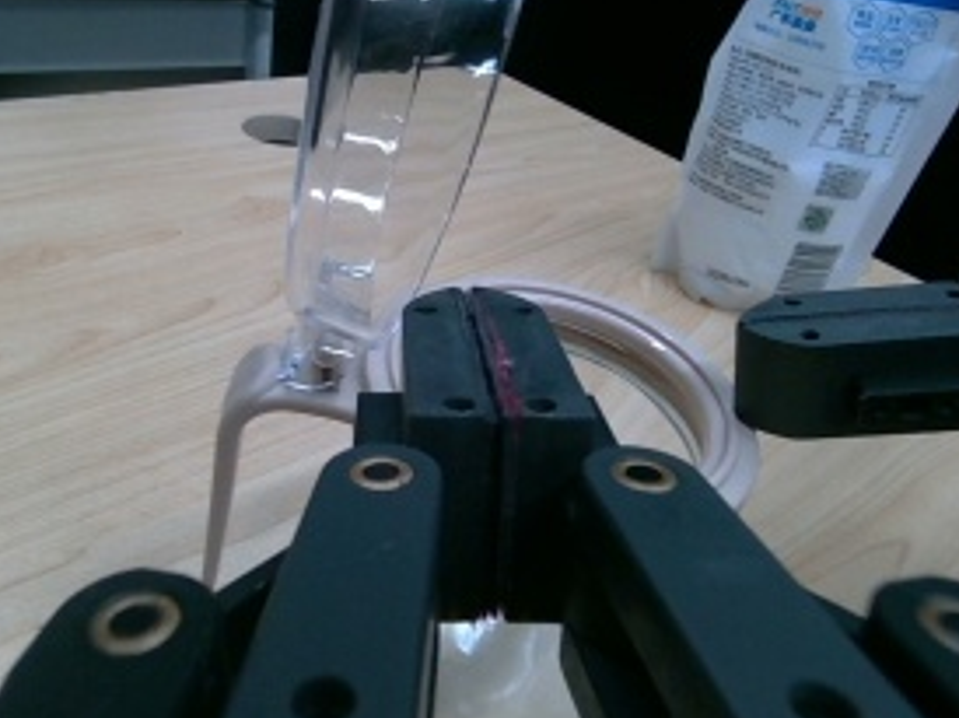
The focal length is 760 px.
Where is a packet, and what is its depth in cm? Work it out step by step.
Location: (852, 50)
Opposite edges: (740, 16), (941, 131)
Size in the image = √((941 - 740)² + (131 - 16)²) = 232 px
Physical size ≈ 9.6 cm
Depth = focal length × physical size / size in the image = 760 × 9.6 / 232 = 31.4 cm
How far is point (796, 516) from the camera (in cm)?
26.3
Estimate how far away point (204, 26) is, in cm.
162.9
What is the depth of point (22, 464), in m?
0.229
